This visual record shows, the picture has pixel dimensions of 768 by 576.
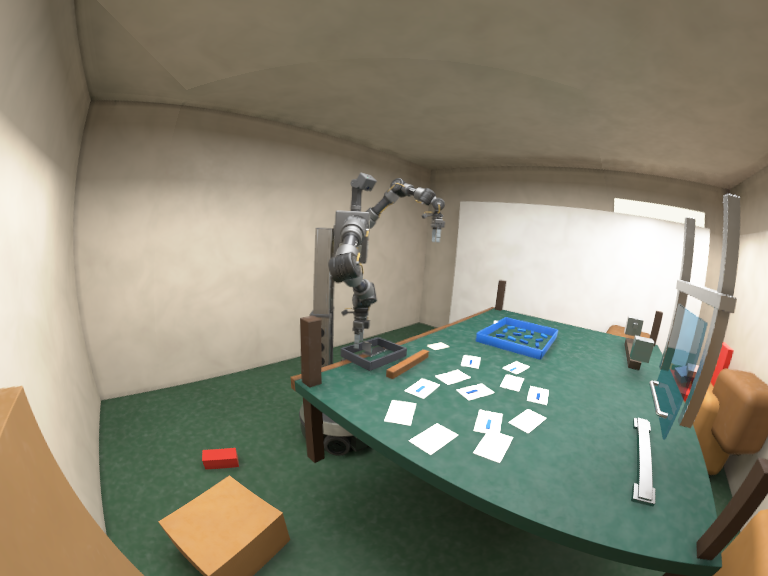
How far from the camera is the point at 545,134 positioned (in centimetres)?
212.6

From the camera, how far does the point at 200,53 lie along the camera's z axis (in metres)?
1.07

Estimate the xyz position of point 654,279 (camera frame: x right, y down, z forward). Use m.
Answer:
(2.846, -0.089, 2.151)

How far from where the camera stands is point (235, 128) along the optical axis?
211.2cm

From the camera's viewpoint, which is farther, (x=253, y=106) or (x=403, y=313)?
(x=403, y=313)

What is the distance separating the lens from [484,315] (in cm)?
234.9

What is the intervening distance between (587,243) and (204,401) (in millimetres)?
4045

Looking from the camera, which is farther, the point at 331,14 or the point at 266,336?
the point at 266,336

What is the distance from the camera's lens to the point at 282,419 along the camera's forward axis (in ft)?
6.42

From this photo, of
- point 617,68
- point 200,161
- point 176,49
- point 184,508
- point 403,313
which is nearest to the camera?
point 184,508

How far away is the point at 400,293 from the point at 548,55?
138.68 inches

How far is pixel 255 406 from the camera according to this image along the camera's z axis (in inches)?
81.17

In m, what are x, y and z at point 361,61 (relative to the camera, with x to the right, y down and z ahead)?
(-0.135, -1.364, 1.393)

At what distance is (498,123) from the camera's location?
2.13 metres

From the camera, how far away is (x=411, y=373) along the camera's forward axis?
1.27 m

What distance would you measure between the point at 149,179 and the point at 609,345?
145.62 inches

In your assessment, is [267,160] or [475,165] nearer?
[267,160]

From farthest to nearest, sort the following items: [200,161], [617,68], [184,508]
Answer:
[200,161]
[617,68]
[184,508]

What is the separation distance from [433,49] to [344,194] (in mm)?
2108

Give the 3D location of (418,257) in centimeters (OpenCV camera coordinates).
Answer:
(52.4, -46.3, 440.9)

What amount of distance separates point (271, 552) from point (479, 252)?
3.64 m

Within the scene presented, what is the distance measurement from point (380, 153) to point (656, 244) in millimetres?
3435

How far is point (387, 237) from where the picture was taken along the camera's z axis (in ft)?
12.56
